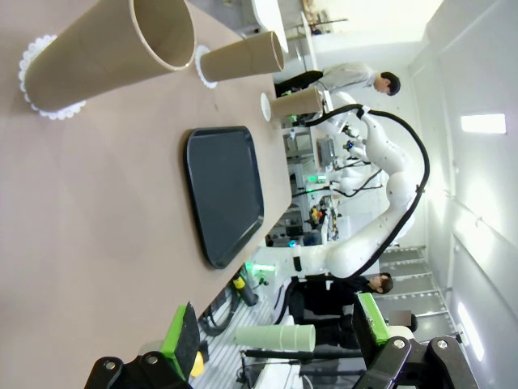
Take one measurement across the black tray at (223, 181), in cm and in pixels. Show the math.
True span ≈ 26.2 cm
Edge pixels: (214, 128), (237, 252)
Span in the image = √((237 - 214)² + (252 - 128)²) = 126 px
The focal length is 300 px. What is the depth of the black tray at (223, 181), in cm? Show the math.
Depth = focal length × true span / span in the image = 300 × 26.2 / 126 = 62.4 cm
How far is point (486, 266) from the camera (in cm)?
242.8
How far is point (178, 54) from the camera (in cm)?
21.9
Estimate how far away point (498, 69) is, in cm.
170.6
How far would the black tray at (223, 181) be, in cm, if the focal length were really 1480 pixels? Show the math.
Depth = focal length × true span / span in the image = 1480 × 26.2 / 126 = 307.7 cm
